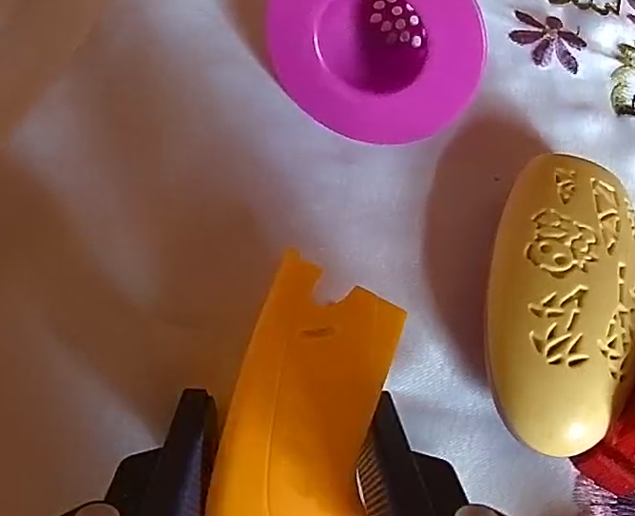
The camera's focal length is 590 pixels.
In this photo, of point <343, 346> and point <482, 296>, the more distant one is point <482, 296>.
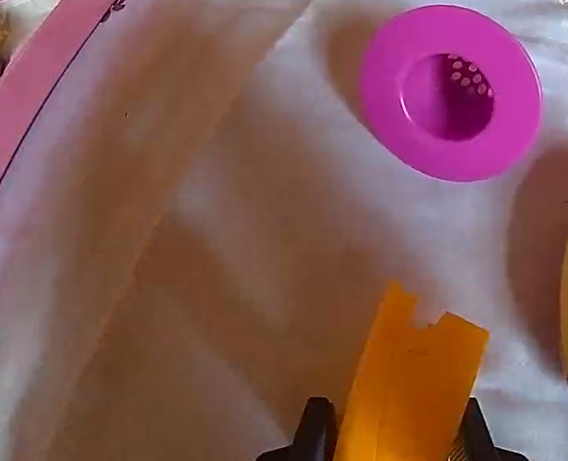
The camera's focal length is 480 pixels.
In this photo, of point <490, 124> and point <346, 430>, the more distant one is point <490, 124>.
